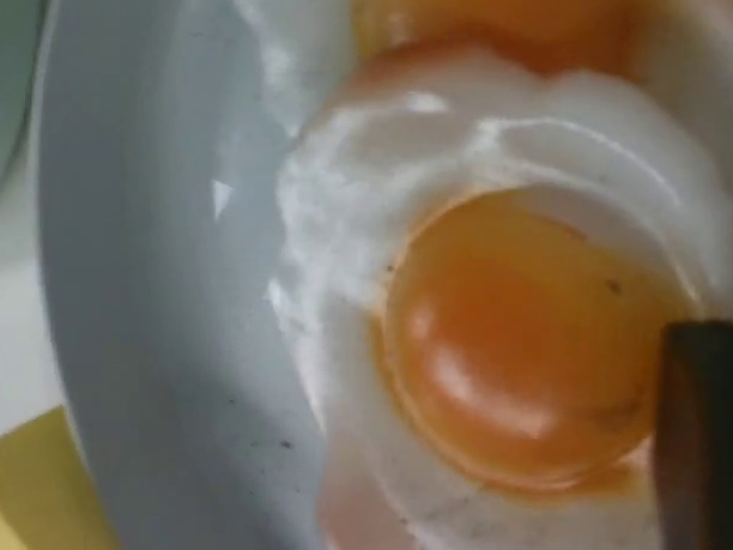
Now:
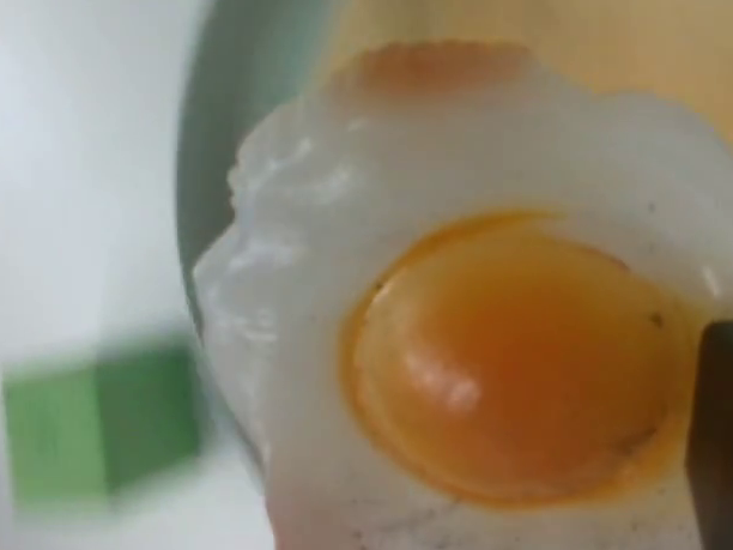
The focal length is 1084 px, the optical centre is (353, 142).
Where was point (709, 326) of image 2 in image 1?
on the gripper
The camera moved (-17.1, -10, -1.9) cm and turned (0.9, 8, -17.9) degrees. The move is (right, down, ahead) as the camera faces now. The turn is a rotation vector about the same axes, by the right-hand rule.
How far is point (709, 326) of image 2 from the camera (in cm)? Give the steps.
In image 1: it moves with the camera, so can't triangulate
Depth ≈ 11.1 cm
